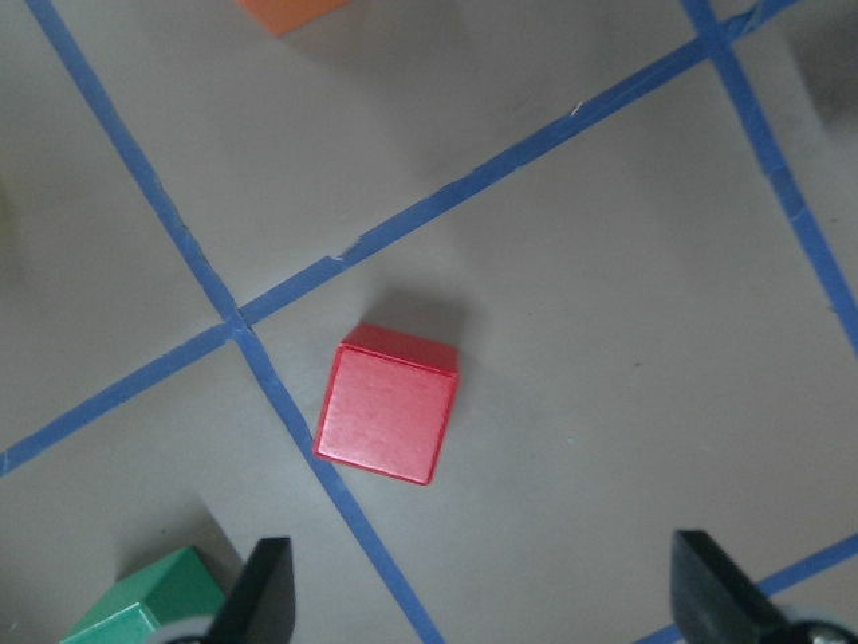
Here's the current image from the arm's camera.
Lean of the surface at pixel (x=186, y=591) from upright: 1 degree
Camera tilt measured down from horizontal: 80 degrees
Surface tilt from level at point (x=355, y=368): 1 degree
